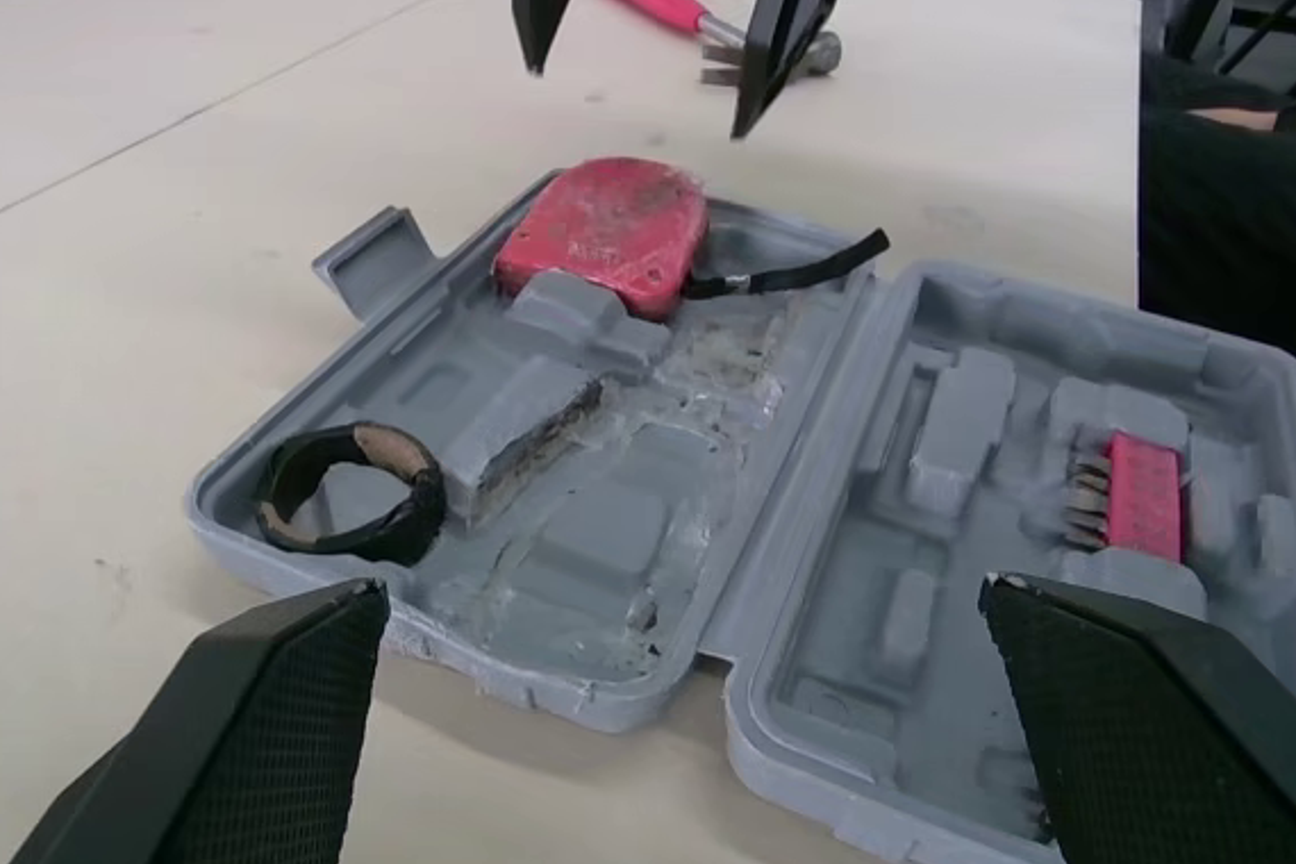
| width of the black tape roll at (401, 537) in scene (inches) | 1.7 |
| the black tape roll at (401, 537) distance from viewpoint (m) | 0.206 |
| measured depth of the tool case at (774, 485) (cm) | 22.1 |
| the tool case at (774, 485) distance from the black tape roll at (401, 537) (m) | 0.090 |
